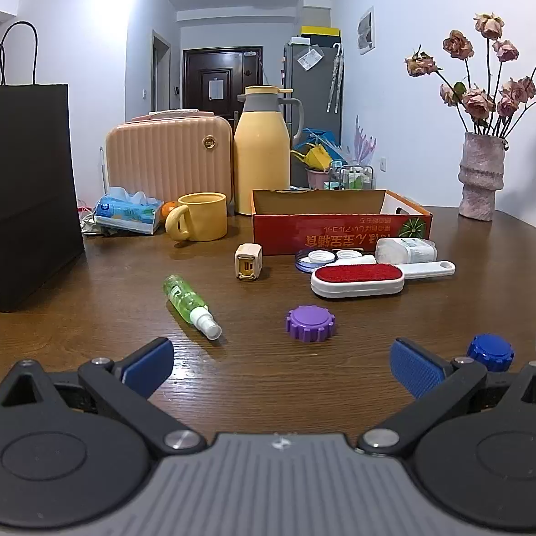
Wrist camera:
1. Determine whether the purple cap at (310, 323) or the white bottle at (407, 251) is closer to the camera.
The purple cap
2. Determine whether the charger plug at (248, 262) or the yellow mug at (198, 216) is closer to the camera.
The charger plug
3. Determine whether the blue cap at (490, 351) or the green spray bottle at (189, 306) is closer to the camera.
The blue cap
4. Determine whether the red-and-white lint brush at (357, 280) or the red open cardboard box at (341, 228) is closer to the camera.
The red-and-white lint brush
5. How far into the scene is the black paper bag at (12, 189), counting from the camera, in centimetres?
37.2 centimetres
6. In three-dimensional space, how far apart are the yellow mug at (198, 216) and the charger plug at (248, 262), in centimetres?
19.3 centimetres
